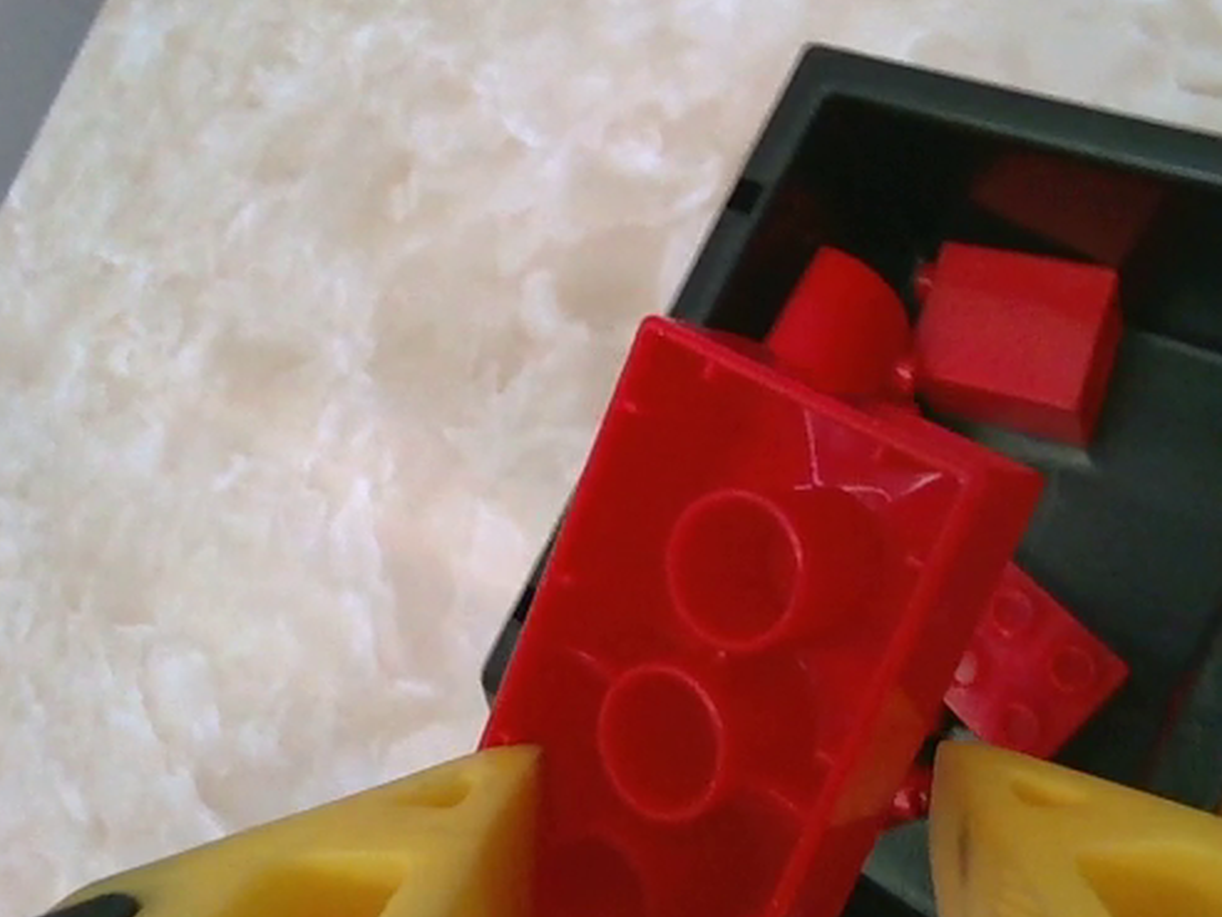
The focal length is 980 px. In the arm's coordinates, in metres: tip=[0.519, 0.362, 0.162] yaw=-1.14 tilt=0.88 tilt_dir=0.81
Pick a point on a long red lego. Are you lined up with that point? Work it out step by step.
Long red lego: pixel (736, 664)
Where the gripper would land if lowered vertically: (742, 792)
Offset right in the image ≈ 0.006 m
Offset up in the image ≈ 0.010 m
Image right, in the arm's axes = (cos(yaw), sin(yaw)) = (cos(-1.14), sin(-1.14)) = (0.418, -0.909)
Image up, in the arm's axes = (-sin(yaw), cos(yaw)) = (0.909, 0.418)
Move = offset right × image right + offset up × image up = 0.006 × (0.418, -0.909) + 0.010 × (0.909, 0.418) = (0.012, -0.001) m
New position = tip + move = (0.519, 0.362) + (0.012, -0.001) = (0.531, 0.361) m
Length of the move = √(0.012² + (-0.001)²) = 0.012 m
Lined up (within 0.02 m)? 0.012 < 0.02, so yes
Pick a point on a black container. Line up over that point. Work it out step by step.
Black container: pixel (1106, 127)
Where the gripper would land if lowered vertically: (742, 792)
Offset right in the image ≈ 0.042 m
Offset up in the image ≈ 0.105 m
Image right, in the arm's axes = (cos(yaw), sin(yaw)) = (cos(-1.14), sin(-1.14)) = (0.418, -0.909)
Image up, in the arm's axes = (-sin(yaw), cos(yaw)) = (0.909, 0.418)
Move = offset right × image right + offset up × image up = 0.042 × (0.418, -0.909) + 0.105 × (0.909, 0.418) = (0.113, 0.006) m
New position = tip + move = (0.519, 0.362) + (0.113, 0.006) = (0.632, 0.368) m
Length of the move = √(0.113² + 0.006²) = 0.113 m
Lined up already (within 0.02 m)? 0.113 ≥ 0.02, so no
